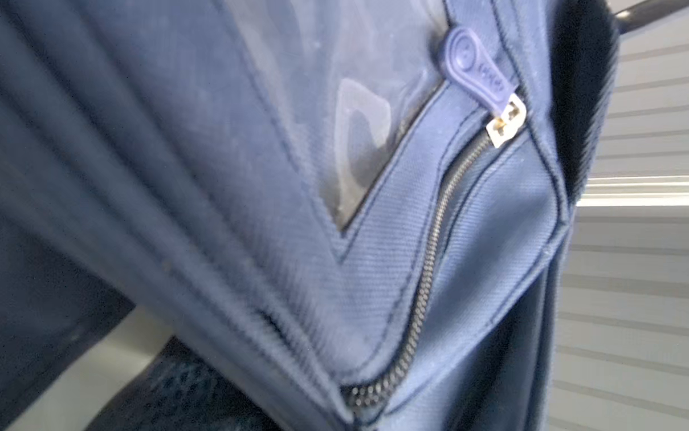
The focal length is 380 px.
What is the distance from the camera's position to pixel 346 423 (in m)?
0.083

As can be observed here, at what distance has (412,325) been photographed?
101mm

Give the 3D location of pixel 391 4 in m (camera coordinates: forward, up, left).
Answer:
(0.090, 0.046, -0.011)

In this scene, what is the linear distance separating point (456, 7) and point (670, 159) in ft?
2.385

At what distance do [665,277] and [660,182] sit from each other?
155 millimetres

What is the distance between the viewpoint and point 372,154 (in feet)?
0.295

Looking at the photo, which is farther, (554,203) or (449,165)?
(554,203)

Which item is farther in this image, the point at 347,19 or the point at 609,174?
the point at 609,174

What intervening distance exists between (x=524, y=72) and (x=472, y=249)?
6.0 cm

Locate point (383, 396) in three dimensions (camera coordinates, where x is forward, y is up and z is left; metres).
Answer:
(0.093, -0.040, -0.009)

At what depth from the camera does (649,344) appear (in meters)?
0.630

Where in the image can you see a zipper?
(433, 249)

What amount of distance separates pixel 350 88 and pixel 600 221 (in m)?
0.812

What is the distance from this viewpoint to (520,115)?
0.134 metres

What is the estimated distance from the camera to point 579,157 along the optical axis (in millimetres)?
155

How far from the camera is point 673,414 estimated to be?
58.4 centimetres

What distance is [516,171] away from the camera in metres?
0.135
